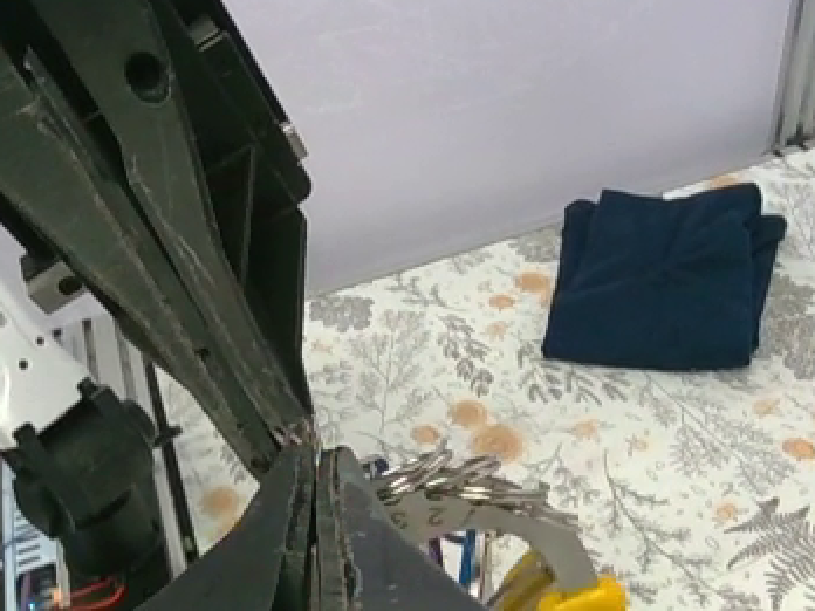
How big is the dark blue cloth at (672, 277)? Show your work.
Physical span ≈ 17.3 cm
Edge pixels: (558, 277), (771, 277)
Apparent span = 771 - 558 = 213 px
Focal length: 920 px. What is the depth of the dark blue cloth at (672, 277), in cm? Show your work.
Distance = focal length * physical span / apparent span = 920 * 17.3 / 213 = 74.7 cm
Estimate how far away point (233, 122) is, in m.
0.207
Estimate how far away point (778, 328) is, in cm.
73.3
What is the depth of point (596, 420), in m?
0.690
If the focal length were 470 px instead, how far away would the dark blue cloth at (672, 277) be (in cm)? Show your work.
Distance = focal length * physical span / apparent span = 470 * 17.3 / 213 = 38.2 cm
